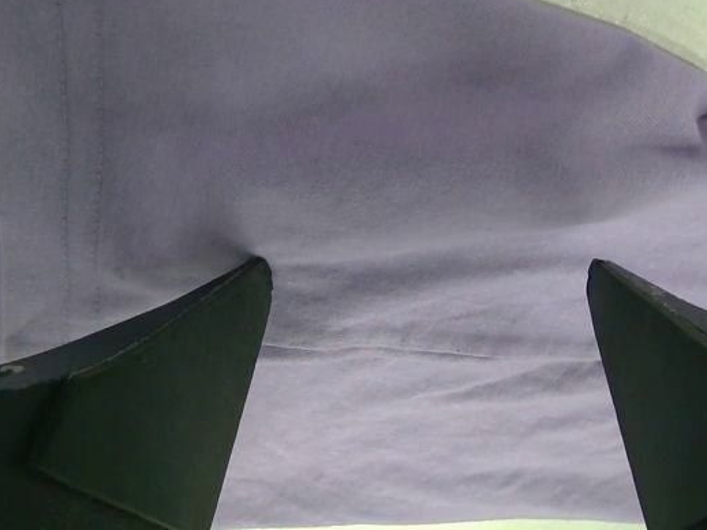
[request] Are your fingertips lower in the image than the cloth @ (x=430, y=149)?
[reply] Yes.
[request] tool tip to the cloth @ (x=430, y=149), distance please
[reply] 0.035 m.
